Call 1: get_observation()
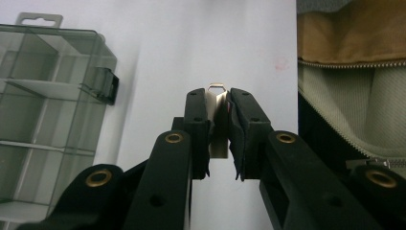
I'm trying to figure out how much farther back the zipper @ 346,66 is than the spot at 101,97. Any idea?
Approximately 3.0 cm.

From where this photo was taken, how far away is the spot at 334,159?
I'd say 20.3 cm.

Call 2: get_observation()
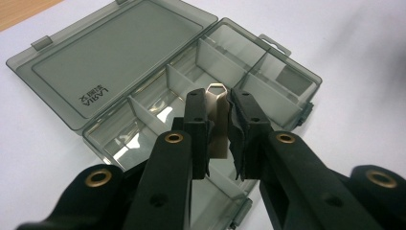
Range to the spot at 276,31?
Close to 30.3 cm.

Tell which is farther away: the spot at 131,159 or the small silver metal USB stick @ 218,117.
The spot at 131,159, I'd say.

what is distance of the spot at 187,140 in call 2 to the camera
That's 7.1 cm.

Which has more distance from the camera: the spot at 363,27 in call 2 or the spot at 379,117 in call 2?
The spot at 363,27 in call 2 is deeper.

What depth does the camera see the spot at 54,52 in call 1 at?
I'd say 20.5 cm.

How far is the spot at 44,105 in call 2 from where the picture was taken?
The camera is 21.3 cm from the spot at 44,105 in call 2.

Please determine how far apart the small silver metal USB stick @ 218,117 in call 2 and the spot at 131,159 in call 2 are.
Around 13.2 cm.

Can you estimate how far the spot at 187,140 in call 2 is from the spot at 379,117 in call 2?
Around 28.6 cm, point to point.

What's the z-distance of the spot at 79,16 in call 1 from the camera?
The camera is 22.5 cm from the spot at 79,16 in call 1.

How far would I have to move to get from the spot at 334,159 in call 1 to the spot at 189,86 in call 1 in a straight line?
Around 16.0 cm.

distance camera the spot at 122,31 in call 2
I'd estimate 26.2 cm.

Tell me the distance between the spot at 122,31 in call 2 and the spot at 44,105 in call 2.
It's about 12.4 cm.

